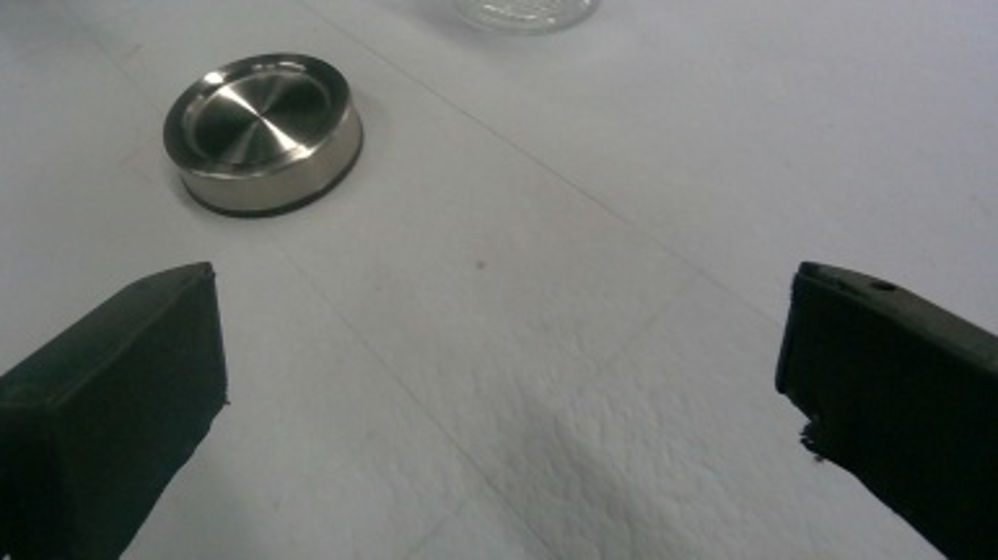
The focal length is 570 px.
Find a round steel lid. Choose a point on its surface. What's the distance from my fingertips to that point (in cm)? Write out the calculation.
Where the fingertips would meet: pixel (492, 281), depth ≈ 11.2 cm
Round steel lid: pixel (263, 130), depth ≈ 20.8 cm
Ahead = object depth − fingertip depth = 20.8 − 11.2 = 9.6 cm
Right of the fingertips ≈ -7.7 cm
Down from the fingertips ≈ -5.0 cm
Distance = √(ahead² + right² + down²) = √(9.6² + (-7.7)² + (-5.0)²) = 13.3 cm
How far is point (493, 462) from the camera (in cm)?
14.9
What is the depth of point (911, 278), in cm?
17.2
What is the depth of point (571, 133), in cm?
22.0
